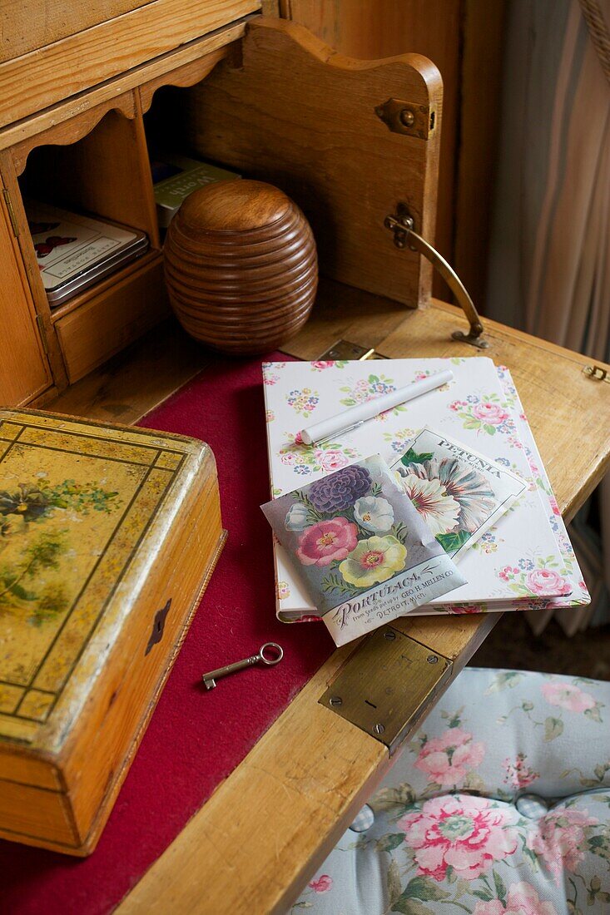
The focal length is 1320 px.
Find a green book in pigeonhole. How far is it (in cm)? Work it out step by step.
Pixel: (181, 181)
Edges: (155, 195), (227, 168)
Size in the image = √((227 - 155)² + (195 - 168)²) = 77 px
Real size ≈ 5.9 cm
Depth = focal length × real size / size in the image = 1320 × 5.9 / 77 = 101.1 cm
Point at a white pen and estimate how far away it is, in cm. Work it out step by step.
Pixel: (371, 409)
Edges: (301, 438), (452, 373)
Size in the image = √((452 - 301)² + (438 - 373)²) = 164 px
Real size ≈ 10.9 cm
Depth = focal length × real size / size in the image = 1320 × 10.9 / 164 = 87.7 cm
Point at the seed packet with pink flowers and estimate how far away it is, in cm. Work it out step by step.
Pixel: (362, 548)
Edges: (296, 490), (420, 605)
Size in the image = √((420 - 296)² + (605 - 490)²) = 169 px
Real size ≈ 10.2 cm
Depth = focal length × real size / size in the image = 1320 × 10.2 / 169 = 79.7 cm
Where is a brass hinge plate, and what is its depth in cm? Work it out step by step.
Pixel: (388, 685)
Edges: (342, 717), (433, 650)
Size in the image = √((433 - 342)² + (717 - 650)²) = 113 px
Real size ≈ 6.5 cm
Depth = focal length × real size / size in the image = 1320 × 6.5 / 113 = 75.9 cm
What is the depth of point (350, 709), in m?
0.749
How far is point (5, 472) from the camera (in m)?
0.767
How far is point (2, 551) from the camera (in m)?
0.729
